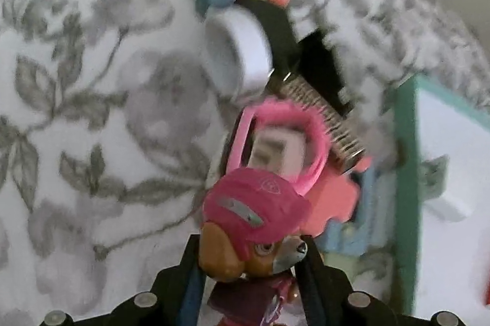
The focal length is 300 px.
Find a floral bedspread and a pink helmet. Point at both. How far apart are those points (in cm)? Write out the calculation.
Floral bedspread: pixel (42, 120), depth ~ 15.8 cm
Pink helmet: pixel (253, 205), depth ~ 10.0 cm
Difference in the image plane ~ 13.8 cm
Depth difference = 15.8 - 10.0 = 5.8 cm
Distance = sqrt(difference in the image plane**2 + depth difference**2) = sqrt(13.8**2 + 5.8**2) = 15.0 cm
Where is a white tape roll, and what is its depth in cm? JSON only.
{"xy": [237, 62], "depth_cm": 17.7}
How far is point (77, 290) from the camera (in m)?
0.139
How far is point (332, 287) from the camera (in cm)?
8.6
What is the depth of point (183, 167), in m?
0.178
